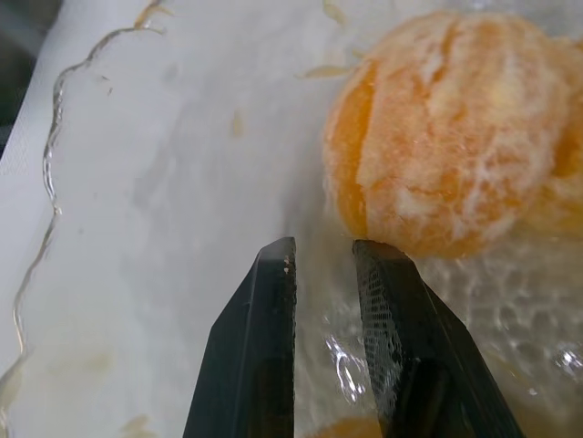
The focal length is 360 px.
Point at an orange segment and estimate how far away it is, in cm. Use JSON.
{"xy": [444, 130], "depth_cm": 7.8}
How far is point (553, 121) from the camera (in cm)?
7.6
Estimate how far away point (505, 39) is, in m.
0.08
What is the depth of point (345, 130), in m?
0.09
